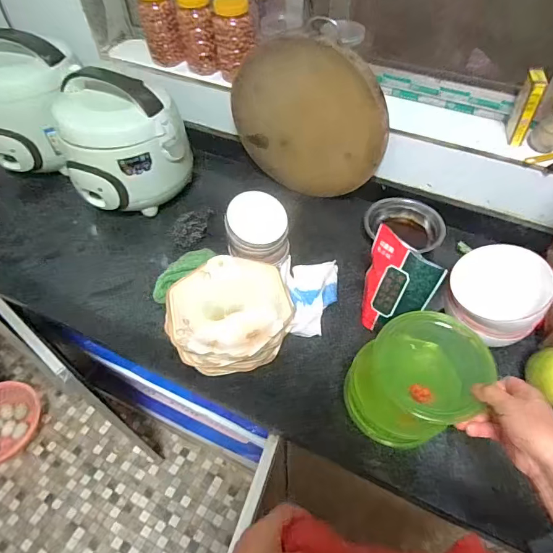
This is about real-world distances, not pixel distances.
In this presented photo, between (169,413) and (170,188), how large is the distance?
2.716 feet

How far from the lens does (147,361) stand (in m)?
0.694

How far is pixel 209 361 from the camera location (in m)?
0.610

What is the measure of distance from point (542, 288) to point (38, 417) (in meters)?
1.531

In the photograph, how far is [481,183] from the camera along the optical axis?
794 millimetres

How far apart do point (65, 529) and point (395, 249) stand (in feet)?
4.205

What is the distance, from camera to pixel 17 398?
1.424 metres

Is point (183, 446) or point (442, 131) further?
point (183, 446)

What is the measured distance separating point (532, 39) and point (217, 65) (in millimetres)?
634

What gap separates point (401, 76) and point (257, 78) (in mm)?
295

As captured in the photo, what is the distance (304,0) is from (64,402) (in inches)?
56.74

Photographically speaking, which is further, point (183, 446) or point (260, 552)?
point (183, 446)

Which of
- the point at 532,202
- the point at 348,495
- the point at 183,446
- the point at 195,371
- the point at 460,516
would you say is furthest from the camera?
the point at 183,446

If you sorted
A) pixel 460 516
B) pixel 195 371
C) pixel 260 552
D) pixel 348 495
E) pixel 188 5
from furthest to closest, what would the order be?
pixel 348 495 > pixel 188 5 > pixel 195 371 > pixel 460 516 > pixel 260 552

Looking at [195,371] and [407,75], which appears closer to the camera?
[195,371]

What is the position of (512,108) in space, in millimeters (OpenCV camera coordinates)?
(455, -323, 742)

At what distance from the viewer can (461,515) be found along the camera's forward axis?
21.07 inches

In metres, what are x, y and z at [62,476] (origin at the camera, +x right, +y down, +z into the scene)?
(-0.680, 0.640, 1.309)

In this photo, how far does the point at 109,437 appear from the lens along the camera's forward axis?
4.531ft

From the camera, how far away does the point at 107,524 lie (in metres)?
1.209

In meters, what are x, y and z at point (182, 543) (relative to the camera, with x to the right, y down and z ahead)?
(-0.272, 0.779, 1.176)

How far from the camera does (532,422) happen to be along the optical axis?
0.395 m

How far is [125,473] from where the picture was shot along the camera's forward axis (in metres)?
1.301
